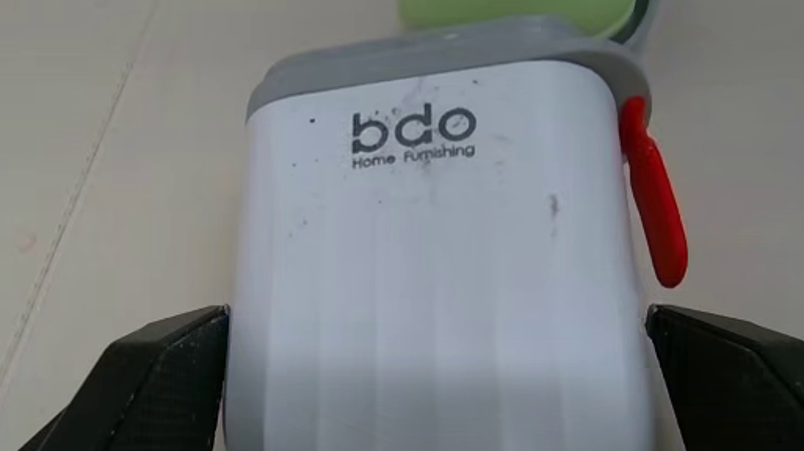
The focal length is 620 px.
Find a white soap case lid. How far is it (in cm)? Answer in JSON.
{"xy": [438, 354], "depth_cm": 8.1}
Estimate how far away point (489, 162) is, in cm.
9.0
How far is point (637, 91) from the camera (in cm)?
10.6
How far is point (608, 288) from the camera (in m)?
0.082
